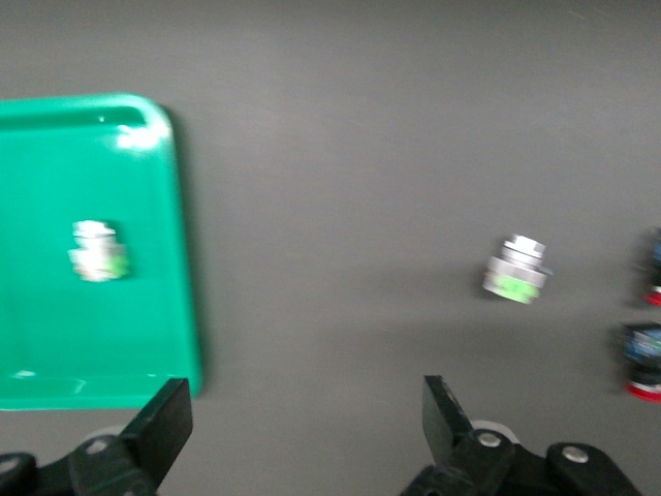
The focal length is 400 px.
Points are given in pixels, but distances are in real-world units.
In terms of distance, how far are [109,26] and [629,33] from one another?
0.508m

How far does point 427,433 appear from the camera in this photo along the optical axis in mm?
144

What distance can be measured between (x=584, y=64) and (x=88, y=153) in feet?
1.680

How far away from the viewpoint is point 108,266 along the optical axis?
412 mm

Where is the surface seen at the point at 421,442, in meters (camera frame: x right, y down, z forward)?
(0.103, 0.221, 0.463)

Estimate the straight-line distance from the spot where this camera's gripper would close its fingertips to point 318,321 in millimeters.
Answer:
280

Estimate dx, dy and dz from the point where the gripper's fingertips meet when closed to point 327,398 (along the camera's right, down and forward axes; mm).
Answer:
(4, 106, 295)

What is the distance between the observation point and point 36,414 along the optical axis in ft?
1.590

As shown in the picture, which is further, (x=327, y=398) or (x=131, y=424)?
(x=327, y=398)

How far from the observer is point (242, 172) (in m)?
0.420

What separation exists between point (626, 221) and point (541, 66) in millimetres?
180

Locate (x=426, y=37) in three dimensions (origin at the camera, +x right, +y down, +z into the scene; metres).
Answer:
(0.090, -0.209, 0.388)

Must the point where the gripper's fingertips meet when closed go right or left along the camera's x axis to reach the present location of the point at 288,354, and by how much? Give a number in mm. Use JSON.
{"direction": "left", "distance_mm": 41}

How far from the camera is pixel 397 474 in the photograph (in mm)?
472

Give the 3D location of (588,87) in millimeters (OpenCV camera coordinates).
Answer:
(249, -161, 388)

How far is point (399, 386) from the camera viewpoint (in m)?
0.453

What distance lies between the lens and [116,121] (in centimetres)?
40.8

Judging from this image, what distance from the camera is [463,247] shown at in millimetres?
422

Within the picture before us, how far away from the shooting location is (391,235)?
42.3 centimetres

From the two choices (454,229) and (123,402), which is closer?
(454,229)

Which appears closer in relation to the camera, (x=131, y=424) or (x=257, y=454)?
(x=131, y=424)

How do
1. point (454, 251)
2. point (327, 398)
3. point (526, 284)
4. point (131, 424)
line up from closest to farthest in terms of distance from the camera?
point (131, 424) < point (526, 284) < point (454, 251) < point (327, 398)

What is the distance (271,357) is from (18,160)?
0.348m

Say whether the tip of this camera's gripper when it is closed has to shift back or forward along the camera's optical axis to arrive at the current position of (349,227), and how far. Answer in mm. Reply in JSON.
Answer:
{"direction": "forward", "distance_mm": 260}

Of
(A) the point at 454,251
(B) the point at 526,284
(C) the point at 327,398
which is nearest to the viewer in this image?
(B) the point at 526,284

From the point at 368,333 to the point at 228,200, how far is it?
8.22 inches

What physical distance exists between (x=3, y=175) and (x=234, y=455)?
410 millimetres
